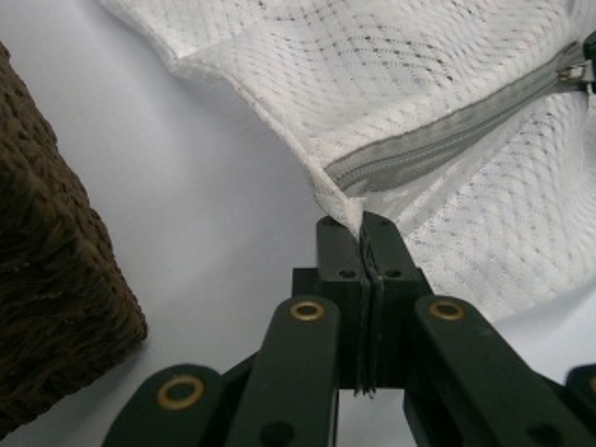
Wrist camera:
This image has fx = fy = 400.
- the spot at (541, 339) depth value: 13 cm
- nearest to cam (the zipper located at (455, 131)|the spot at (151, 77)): the zipper located at (455, 131)
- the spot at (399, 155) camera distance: 11 cm
